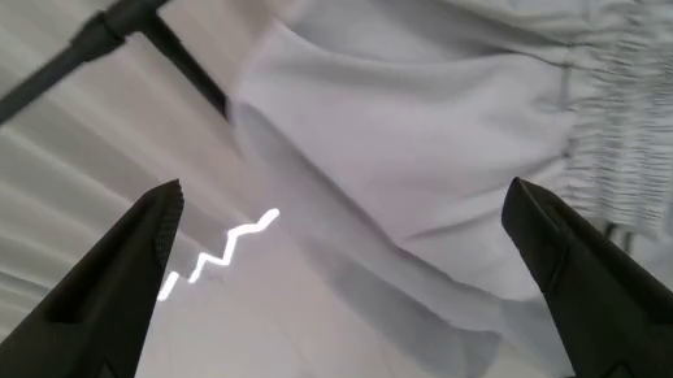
Prompt: Let me check the distance from the surface at x=7, y=252 to the surface at x=42, y=191. A rough figure will do.
Response: around 28 cm

Prompt: How far away does the surface at x=42, y=191 sit from the point where this was shot? A rough figure will do.
Response: around 122 cm

Prompt: Quick one: depth of the surface at x=246, y=374? A rough figure will do.
Response: around 142 cm

Prompt: How much extra distance from the camera does the surface at x=292, y=331 have compared with the surface at x=165, y=113? A rough figure will do.
Response: around 22 cm

Prompt: Depth difference? the surface at x=195, y=277 vs. the surface at x=0, y=216. A rough figure will do.
Response: around 54 cm

Prompt: Estimate the distance from the camera to the surface at x=7, y=252. A rough figure will do.
Response: around 130 cm

